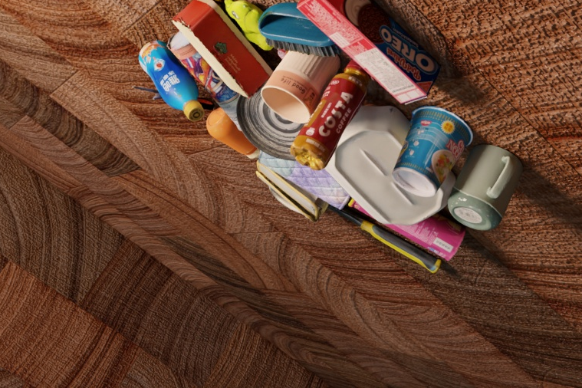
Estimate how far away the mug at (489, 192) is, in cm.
103.1
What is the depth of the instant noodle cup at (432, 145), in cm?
104.3
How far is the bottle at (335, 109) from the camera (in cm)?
101.0
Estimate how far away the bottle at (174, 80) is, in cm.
124.1
